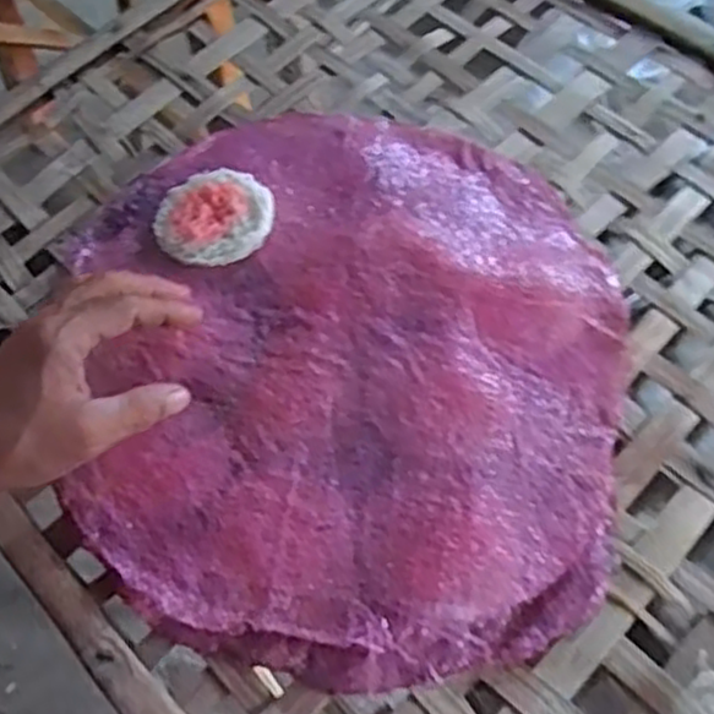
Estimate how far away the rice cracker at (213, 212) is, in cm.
58.1
